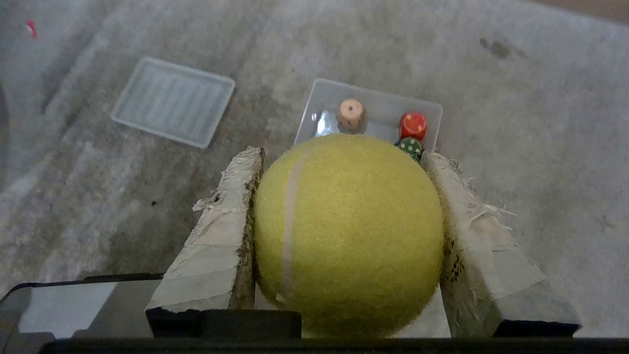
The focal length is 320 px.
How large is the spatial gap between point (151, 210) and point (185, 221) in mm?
87

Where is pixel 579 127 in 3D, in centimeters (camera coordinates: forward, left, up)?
(65.8, -55.3, 11.1)

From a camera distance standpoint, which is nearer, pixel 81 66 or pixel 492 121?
pixel 492 121

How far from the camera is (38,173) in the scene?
75.6 centimetres

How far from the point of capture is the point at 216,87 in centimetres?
76.5

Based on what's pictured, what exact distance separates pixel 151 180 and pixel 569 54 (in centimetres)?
98.8

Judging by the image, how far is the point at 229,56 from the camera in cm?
78.9

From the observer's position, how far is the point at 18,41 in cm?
87.2

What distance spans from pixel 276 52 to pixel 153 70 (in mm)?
319

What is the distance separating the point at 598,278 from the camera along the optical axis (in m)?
0.585

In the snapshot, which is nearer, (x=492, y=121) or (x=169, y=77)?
(x=492, y=121)

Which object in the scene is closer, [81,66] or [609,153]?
[609,153]

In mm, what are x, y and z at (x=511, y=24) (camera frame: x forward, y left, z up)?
(737, -460, 366)

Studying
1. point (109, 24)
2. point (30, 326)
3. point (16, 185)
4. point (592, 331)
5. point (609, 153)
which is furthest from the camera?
point (109, 24)

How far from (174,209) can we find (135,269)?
0.483 ft

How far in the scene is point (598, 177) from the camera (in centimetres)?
62.8

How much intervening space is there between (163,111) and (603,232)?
3.189 ft

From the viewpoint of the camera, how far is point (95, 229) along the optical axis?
0.707 meters

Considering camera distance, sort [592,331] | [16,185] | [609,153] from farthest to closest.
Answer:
[16,185]
[609,153]
[592,331]

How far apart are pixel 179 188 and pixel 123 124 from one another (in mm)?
231

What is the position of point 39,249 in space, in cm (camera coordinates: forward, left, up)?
(70.8, 62.1, -15.5)

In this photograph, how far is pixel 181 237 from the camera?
2.232ft

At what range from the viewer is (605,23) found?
28.16 inches
